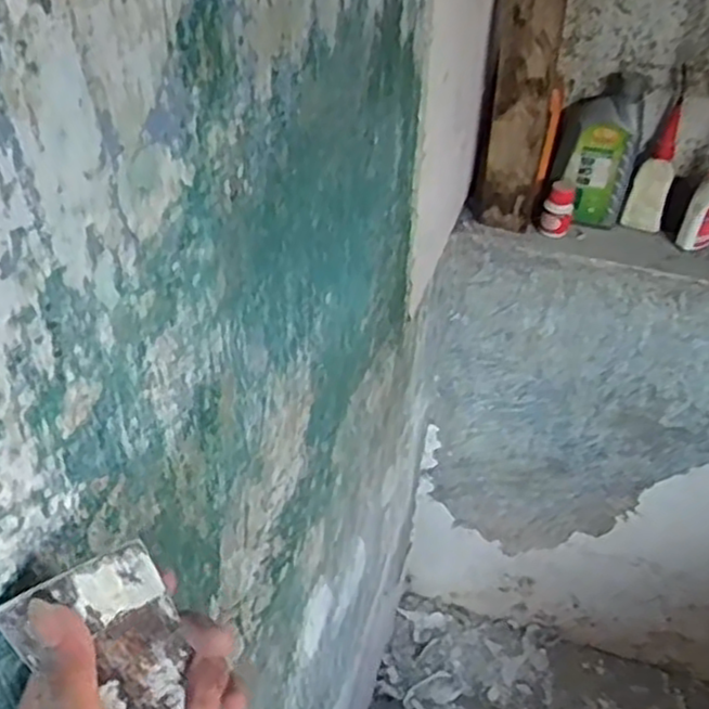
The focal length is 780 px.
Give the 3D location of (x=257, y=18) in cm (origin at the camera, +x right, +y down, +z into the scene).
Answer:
(-4.8, -16.5, 38.9)

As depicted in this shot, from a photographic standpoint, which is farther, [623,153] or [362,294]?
[623,153]

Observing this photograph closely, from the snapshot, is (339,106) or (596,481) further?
(596,481)

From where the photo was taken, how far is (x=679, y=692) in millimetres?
1539

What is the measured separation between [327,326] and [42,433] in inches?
14.01

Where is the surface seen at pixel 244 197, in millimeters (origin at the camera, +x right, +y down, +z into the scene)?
(-59, -83, 417)

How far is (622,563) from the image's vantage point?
143.2 centimetres

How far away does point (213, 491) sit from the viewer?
46.3cm

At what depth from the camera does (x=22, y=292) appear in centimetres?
26.0

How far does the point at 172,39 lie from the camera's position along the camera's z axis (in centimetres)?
31.9

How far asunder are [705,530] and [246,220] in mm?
1164

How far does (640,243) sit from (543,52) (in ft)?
1.04

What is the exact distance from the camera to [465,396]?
1316 mm

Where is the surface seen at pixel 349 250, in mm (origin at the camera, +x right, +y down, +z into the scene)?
(-4, -84, 638)

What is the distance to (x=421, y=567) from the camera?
5.375ft

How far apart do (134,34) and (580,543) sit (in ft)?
4.40

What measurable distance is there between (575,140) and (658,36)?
0.16 metres

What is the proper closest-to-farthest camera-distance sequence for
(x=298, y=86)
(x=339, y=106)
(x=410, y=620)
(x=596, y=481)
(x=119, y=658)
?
(x=119, y=658) < (x=298, y=86) < (x=339, y=106) < (x=596, y=481) < (x=410, y=620)

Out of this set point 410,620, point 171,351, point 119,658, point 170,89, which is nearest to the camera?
point 119,658

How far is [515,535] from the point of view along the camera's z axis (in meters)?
1.49

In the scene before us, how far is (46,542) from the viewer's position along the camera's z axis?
0.30 metres

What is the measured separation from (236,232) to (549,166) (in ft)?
2.71
